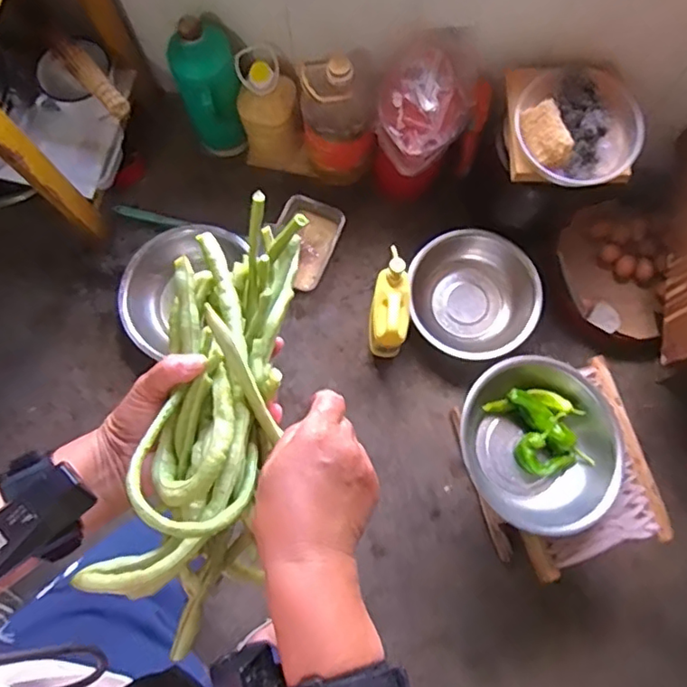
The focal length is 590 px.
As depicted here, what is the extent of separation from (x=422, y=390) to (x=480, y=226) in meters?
0.359

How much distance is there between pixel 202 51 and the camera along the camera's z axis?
3.443ft

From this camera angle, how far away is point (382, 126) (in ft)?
3.712

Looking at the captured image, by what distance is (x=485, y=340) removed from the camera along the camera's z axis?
1261 millimetres

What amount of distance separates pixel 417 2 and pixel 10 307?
1.040 metres

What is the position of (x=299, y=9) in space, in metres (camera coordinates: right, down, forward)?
(-0.080, -0.610, 1.072)

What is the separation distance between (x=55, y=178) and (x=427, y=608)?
106.4 cm

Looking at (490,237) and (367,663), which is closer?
(367,663)

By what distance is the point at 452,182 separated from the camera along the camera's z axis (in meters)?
1.223

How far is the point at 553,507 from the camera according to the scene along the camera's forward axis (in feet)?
3.147

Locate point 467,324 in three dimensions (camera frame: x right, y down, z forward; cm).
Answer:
(27.1, -4.0, 128.0)

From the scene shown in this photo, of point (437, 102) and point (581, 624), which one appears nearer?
point (437, 102)

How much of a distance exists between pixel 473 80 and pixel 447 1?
16.5 centimetres

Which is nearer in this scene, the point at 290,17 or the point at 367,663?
the point at 367,663

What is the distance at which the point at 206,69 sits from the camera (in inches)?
42.00

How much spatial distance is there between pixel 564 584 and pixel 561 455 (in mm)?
317

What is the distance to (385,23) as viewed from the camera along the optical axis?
1077 millimetres

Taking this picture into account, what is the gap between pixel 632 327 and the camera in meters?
1.243

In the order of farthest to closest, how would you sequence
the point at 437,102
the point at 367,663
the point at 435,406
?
the point at 435,406 → the point at 437,102 → the point at 367,663

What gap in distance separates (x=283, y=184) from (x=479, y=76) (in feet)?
1.562

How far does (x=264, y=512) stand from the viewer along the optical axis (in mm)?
350

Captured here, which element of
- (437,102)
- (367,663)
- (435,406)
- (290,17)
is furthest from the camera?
(435,406)

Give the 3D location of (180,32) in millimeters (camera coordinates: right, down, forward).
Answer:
(-291, -555, 1045)
